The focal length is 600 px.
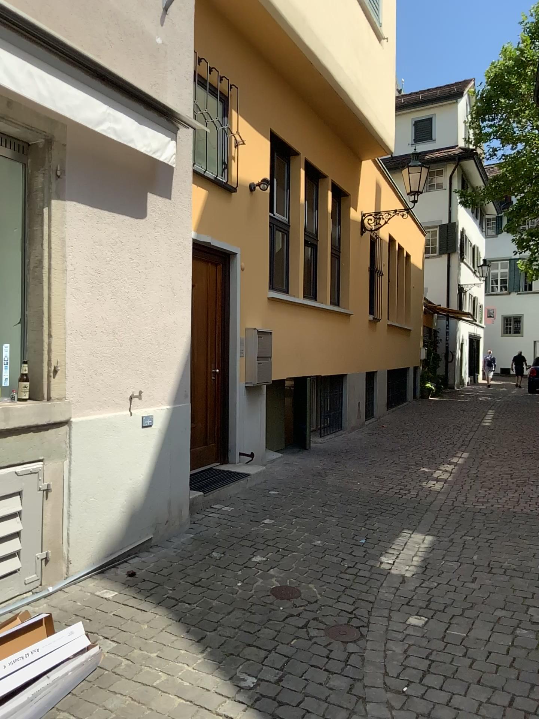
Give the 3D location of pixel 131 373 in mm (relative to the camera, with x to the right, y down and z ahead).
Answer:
(-955, 111, 4129)

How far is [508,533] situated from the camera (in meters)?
4.80

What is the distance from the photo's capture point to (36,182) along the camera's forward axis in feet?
11.6

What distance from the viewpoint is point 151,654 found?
9.34 ft

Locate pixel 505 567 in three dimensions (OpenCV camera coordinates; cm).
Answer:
(160, 143, 409)

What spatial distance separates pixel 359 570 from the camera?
13.3 ft

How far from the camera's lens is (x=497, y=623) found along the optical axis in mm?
3291

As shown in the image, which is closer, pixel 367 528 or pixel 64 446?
pixel 64 446

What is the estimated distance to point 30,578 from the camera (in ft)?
11.1

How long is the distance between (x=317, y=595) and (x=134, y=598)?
3.53 feet

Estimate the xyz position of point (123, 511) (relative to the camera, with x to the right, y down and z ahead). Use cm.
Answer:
(-100, 104, 406)

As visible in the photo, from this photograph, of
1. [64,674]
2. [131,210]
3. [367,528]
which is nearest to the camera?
[64,674]

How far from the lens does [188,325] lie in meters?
4.71

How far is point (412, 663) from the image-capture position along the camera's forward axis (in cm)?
290

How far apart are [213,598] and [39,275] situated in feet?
7.07

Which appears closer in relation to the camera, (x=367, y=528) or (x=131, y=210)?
(x=131, y=210)

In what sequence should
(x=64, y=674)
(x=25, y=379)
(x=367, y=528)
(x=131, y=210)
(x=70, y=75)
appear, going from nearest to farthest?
(x=64, y=674), (x=70, y=75), (x=25, y=379), (x=131, y=210), (x=367, y=528)

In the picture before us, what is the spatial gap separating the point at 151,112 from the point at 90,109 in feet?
2.37

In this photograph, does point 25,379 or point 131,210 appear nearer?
point 25,379

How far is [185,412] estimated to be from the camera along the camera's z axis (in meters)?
4.63

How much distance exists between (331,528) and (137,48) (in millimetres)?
3859

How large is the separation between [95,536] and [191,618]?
37.0 inches

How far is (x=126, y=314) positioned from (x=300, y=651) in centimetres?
234
